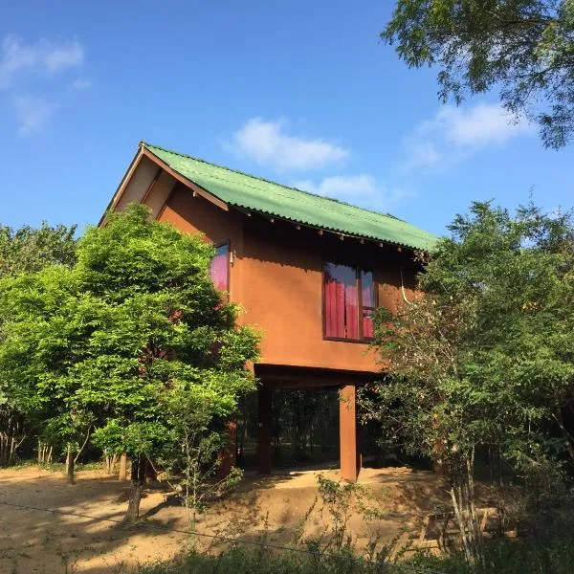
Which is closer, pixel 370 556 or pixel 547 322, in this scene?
pixel 370 556

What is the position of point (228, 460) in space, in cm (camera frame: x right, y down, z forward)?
(-120, 354, 1213)

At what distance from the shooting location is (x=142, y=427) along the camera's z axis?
9633 mm

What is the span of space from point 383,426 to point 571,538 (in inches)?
114

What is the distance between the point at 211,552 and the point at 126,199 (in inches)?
412

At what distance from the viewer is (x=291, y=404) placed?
73.4 ft

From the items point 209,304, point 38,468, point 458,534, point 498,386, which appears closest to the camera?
point 498,386

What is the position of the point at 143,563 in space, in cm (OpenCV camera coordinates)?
(-200, 384, 826)

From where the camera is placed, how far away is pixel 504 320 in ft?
26.5

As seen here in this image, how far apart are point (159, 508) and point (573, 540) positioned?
7156 mm

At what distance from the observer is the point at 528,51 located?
966 centimetres

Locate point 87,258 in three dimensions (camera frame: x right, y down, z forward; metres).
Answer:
(-3.60, -0.51, 10.75)

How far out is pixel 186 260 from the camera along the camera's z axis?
11.0m

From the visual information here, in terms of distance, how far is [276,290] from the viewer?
1304 cm

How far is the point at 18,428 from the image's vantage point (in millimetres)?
19531

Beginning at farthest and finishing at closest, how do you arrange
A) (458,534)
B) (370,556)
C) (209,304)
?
(209,304) > (458,534) > (370,556)

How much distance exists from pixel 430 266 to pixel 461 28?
12.7ft

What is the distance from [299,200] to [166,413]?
864cm

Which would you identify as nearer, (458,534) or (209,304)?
(458,534)

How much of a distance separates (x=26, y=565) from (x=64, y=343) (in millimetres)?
3299

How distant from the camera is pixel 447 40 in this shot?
984 centimetres

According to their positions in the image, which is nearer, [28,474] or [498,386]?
[498,386]

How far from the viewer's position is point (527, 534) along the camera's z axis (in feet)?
29.1
